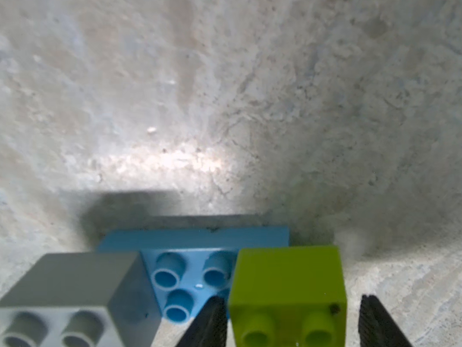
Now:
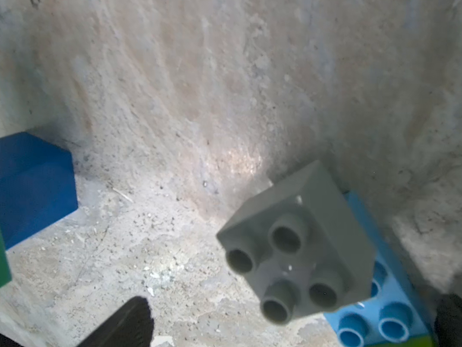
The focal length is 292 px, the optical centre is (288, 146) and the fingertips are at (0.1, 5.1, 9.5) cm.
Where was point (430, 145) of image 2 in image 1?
[204, 109]
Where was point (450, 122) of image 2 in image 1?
[214, 84]
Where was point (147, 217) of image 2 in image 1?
out of view
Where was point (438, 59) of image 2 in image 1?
[183, 22]
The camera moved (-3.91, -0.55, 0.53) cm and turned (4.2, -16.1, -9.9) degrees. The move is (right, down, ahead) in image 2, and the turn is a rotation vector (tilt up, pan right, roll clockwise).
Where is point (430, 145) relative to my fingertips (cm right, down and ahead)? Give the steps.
In image 1: (204, 109)
Lens distortion: small
Without the rotation = (204, 109) rotated by (-4.2, 16.1, 9.9) degrees = (294, 125)
Shift in x = 294 - 430 = -136 px
Pixels from centre = 294 - 288 = 6 px
Depth = (focal length * move right - pixels from centre * move ahead) / shift = (292 * (-3.91) - 6 * 0.53) / (-136) = (-1141.72 - 3.18) / (-136) = -1144.9 / (-136) = 8.4 cm
Right of the camera = (x - centre x) * depth / focal length = (430 - 288) * 8.4 / 292 = 4.1 cm
Down from the camera = (y - centre y) * depth / focal length = (145 - 146) * 8.4 / 292 = 0.0 cm
Offset = (right, down, depth) - fingertips = (4.1, 0.0, 8.4) - (0.1, 5.1, 9.5) = (4.0, -5.1, -1.1) cm
Between the fingers? no
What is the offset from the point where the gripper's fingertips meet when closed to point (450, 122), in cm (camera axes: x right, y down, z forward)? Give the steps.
In image 1: (214, 84)
Lens distortion: small
Without the rotation = (214, 84) rotated by (-4.2, 16.1, 9.9) degrees = (307, 103)
Shift in x = 307 - 450 = -143 px
Pixels from centre = 307 - 288 = 19 px
Depth = (focal length * move right - pixels from centre * move ahead) / shift = (292 * (-3.91) - 19 * 0.53) / (-143) = (-1141.72 - 10.07) / (-143) = -1151.79 / (-143) = 8.1 cm
Right of the camera = (x - centre x) * depth / focal length = (450 - 288) * 8.1 / 292 = 4.5 cm
Down from the camera = (y - centre y) * depth / focal length = (122 - 146) * 8.1 / 292 = -0.7 cm
Offset = (right, down, depth) - fingertips = (4.5, -0.7, 8.1) - (0.1, 5.1, 9.5) = (4.4, -5.8, -1.4) cm
Between the fingers? no
